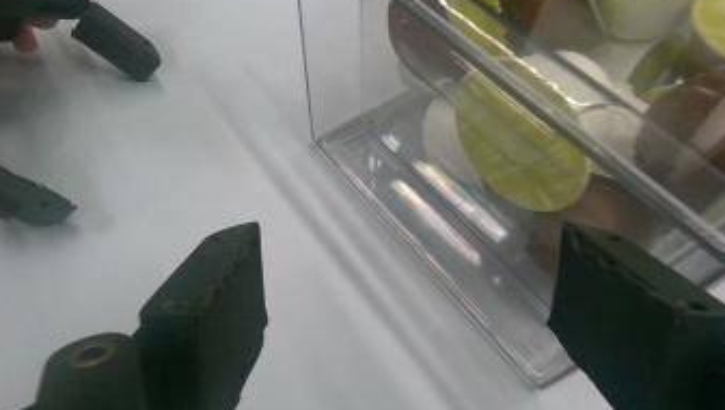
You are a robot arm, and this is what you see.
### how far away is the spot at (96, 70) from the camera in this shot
271 millimeters

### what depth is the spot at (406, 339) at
186 millimeters

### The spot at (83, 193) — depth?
224 millimeters

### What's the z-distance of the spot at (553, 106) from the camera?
105 millimeters

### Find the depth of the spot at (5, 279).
199 millimeters

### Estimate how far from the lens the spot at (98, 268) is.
202 millimeters

